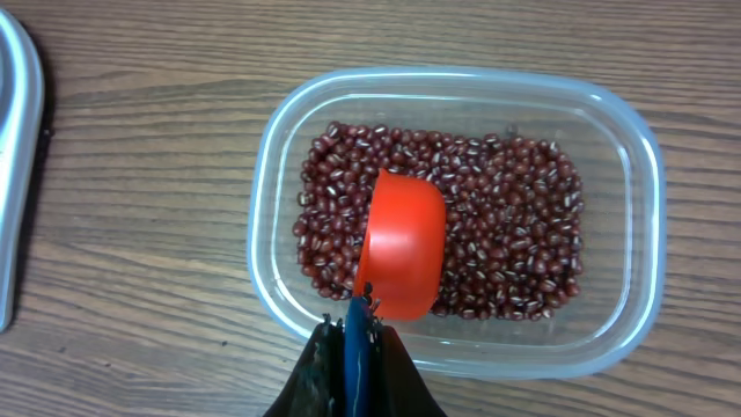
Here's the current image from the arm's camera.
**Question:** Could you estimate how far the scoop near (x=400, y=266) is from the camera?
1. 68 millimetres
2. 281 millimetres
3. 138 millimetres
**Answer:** 3

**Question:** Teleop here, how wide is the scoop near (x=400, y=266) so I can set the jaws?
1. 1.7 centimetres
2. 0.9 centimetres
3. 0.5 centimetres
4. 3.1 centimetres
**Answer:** 4

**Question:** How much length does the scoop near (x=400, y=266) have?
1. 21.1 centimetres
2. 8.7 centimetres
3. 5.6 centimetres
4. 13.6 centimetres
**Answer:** 3

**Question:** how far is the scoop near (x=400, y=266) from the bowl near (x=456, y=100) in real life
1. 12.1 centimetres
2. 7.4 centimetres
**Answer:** 2

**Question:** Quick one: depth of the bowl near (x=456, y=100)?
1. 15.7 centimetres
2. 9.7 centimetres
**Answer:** 1

